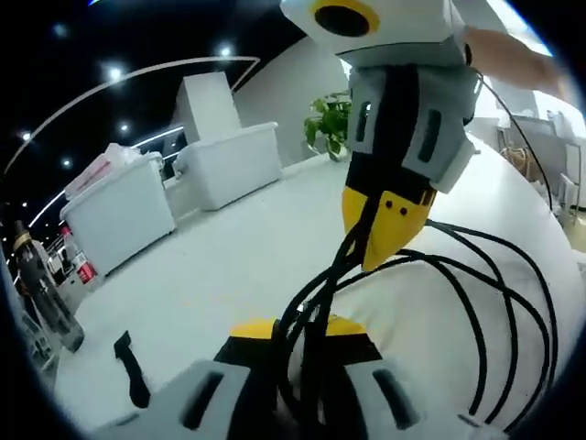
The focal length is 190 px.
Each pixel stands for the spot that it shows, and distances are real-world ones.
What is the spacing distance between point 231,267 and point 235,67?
3.88 meters

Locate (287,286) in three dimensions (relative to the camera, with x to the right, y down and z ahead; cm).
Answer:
(-1.1, 5.7, 17.0)

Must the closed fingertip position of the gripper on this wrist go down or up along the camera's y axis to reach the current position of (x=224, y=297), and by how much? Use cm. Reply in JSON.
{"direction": "down", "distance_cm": 2.4}

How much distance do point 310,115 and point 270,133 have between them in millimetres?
2328

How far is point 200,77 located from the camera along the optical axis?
206.6 cm

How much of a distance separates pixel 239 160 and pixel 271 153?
0.489 feet

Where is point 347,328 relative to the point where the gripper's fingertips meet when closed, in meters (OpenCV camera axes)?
(0.025, -0.001, -0.045)

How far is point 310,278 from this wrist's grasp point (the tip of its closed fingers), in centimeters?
4.8

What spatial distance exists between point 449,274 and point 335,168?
609 millimetres

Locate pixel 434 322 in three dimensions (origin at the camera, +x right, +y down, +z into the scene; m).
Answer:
(0.084, 0.061, 0.086)

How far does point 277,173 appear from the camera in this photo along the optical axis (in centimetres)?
77.0

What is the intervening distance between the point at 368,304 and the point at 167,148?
5.67 m

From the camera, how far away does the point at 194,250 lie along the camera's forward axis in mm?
331

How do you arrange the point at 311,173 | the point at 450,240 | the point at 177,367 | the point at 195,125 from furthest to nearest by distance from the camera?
the point at 195,125 > the point at 311,173 > the point at 450,240 > the point at 177,367

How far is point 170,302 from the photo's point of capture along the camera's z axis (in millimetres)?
187

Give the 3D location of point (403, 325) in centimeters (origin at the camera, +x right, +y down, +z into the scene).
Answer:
(6.5, 6.3, 9.5)

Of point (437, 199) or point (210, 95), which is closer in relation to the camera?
point (437, 199)

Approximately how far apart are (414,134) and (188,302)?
0.818 ft

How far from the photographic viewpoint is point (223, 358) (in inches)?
2.41

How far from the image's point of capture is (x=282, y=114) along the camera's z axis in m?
2.96

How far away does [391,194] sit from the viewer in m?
0.09

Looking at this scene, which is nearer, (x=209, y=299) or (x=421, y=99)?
(x=421, y=99)

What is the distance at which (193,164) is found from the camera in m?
0.54

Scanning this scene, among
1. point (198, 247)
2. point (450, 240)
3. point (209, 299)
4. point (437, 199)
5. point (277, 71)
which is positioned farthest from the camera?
point (277, 71)

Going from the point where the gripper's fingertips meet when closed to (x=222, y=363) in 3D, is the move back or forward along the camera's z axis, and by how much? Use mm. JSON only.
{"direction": "back", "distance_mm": 66}

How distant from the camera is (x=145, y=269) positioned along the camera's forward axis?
1.071 ft

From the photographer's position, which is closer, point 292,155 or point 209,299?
point 209,299
